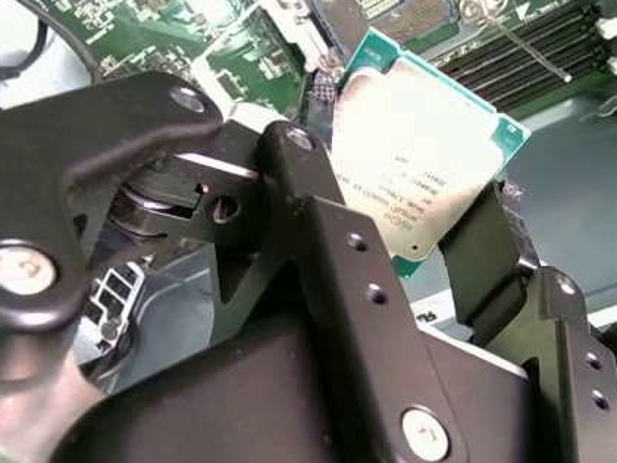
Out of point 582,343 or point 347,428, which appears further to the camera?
point 582,343

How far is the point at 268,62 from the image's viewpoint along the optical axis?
301 millimetres

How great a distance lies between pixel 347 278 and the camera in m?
0.083

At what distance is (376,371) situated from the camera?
0.070 metres

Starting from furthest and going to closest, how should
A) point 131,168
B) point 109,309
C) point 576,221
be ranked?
point 109,309
point 576,221
point 131,168

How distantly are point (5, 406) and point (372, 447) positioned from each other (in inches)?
1.57

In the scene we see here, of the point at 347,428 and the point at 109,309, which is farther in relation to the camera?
the point at 109,309

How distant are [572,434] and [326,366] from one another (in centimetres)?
3.6

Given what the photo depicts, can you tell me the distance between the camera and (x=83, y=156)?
0.086m

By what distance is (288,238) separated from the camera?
0.098 metres

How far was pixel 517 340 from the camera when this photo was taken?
10.8 centimetres

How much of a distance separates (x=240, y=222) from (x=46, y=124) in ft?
0.143

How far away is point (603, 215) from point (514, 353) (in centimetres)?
15.6

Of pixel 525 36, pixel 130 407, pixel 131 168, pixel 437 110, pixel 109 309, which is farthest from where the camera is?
pixel 109 309

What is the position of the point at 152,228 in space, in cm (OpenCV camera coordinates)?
(-3.1, 0.0, 11.9)

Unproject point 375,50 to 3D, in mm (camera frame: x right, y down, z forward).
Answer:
(17, -45, 148)

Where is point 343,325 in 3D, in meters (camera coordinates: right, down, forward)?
(0.005, 0.012, 0.075)

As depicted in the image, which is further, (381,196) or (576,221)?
(576,221)

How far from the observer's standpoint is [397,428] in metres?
0.064

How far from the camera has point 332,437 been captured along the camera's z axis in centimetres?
6.8

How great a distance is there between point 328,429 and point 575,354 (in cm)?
4.9

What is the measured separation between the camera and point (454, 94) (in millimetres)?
145

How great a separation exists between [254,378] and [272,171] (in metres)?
0.052
